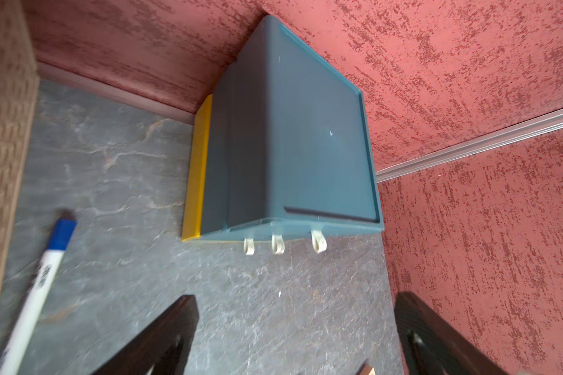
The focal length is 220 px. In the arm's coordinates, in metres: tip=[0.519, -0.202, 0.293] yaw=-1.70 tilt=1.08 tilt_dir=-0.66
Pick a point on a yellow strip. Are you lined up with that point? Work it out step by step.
Yellow strip: at (193, 208)
Spot straight below the gripper: (152, 286)
Gap right in the image ≈ 0.017 m
Gap up in the image ≈ 0.091 m
Image right, in the arm's axes = (cos(yaw), sin(yaw)) = (cos(-1.70), sin(-1.70)) = (-0.129, -0.992)
Image up, in the arm's axes = (-sin(yaw), cos(yaw)) = (0.992, -0.129)
Move = gap right × image right + gap up × image up = 0.017 × (-0.129, -0.992) + 0.091 × (0.992, -0.129) = (0.088, -0.029) m
New position = tip + move = (0.519, -0.202) + (0.088, -0.029) = (0.607, -0.231) m
Distance to move = √(0.088² + (-0.029)²) = 0.093 m
Lined up (within 0.02 m)? 0.093 ≥ 0.02, so no
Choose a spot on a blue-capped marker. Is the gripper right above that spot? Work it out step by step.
Blue-capped marker: at (61, 235)
Spot straight below the gripper: (152, 286)
Gap right in the image ≈ -0.098 m
Gap up in the image ≈ 0.050 m
Image right, in the arm's axes = (cos(yaw), sin(yaw)) = (cos(-1.70), sin(-1.70)) = (-0.129, -0.992)
Image up, in the arm's axes = (-sin(yaw), cos(yaw)) = (0.992, -0.129)
Move = gap right × image right + gap up × image up = -0.098 × (-0.129, -0.992) + 0.050 × (0.992, -0.129) = (0.062, 0.091) m
New position = tip + move = (0.519, -0.202) + (0.062, 0.091) = (0.581, -0.111) m
Distance to move = √(0.062² + 0.091²) = 0.110 m
Lined up (within 0.02 m)? 0.110 ≥ 0.02, so no
